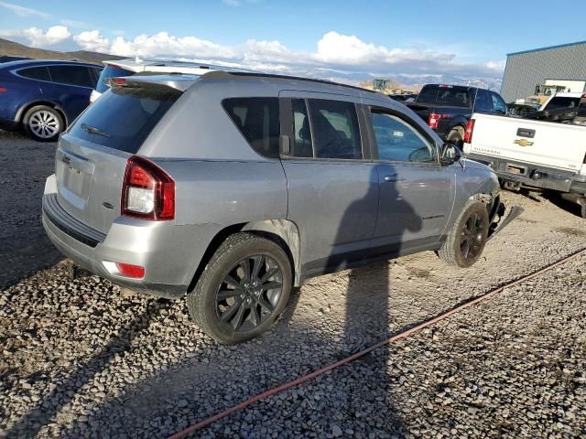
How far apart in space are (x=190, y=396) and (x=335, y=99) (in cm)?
236

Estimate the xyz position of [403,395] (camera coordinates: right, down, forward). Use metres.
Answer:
(0.68, 1.08, 2.82)

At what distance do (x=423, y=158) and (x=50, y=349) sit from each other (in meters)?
3.33

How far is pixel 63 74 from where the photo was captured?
32.8ft

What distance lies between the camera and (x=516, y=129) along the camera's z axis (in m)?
7.10

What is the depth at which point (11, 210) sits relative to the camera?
207 inches

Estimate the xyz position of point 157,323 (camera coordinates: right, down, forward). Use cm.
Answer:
(-99, 76, 336)

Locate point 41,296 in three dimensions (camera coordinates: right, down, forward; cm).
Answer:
(-194, 60, 354)

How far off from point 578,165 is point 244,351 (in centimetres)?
558

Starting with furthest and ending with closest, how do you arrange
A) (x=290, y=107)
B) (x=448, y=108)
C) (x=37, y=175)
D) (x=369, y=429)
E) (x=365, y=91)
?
(x=448, y=108) → (x=37, y=175) → (x=365, y=91) → (x=290, y=107) → (x=369, y=429)

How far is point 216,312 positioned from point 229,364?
34cm

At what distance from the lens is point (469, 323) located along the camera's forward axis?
12.4 ft

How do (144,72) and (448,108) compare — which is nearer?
(144,72)

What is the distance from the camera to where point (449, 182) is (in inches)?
173

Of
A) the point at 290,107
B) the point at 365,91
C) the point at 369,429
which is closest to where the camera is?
the point at 369,429

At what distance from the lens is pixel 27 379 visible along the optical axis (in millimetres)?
2646

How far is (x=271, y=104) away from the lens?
3180mm

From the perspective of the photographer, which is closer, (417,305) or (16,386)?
(16,386)

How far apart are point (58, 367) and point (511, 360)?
302 centimetres

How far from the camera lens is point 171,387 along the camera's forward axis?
271cm

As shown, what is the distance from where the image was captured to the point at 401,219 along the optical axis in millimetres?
4008

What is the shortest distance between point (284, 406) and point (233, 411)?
0.97 ft

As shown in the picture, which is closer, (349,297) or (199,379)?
(199,379)
